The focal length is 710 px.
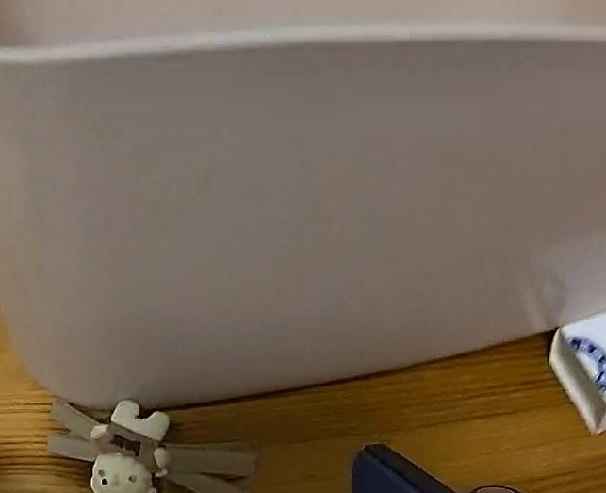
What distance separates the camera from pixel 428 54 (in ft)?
0.37

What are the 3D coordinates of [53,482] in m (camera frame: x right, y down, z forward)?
(-0.065, 0.063, 0.171)

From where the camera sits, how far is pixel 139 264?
0.439 ft

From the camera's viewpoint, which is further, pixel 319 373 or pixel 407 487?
pixel 319 373

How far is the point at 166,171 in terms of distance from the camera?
117 millimetres

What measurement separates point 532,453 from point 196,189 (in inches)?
5.24

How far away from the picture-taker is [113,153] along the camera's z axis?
0.11 metres

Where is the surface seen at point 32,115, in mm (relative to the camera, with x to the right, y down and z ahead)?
(-42, -21, 103)

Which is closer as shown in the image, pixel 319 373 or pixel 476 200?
pixel 476 200

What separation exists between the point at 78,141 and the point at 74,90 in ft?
0.03

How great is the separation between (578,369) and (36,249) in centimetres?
16.1

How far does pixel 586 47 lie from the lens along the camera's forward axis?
120mm

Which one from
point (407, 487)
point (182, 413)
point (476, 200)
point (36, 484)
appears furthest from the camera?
point (182, 413)

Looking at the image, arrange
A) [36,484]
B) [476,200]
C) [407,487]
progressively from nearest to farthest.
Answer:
[407,487] < [476,200] < [36,484]

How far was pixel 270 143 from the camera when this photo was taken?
11.8 centimetres

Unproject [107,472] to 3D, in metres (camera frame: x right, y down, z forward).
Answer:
(-0.047, 0.056, 0.163)

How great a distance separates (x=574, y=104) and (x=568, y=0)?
237mm

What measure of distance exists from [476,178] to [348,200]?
0.03m

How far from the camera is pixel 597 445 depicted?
0.650ft

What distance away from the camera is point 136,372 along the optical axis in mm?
163

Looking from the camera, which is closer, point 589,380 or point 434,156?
point 434,156

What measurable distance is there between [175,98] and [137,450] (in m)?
0.10

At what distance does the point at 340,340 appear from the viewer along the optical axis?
17.5cm
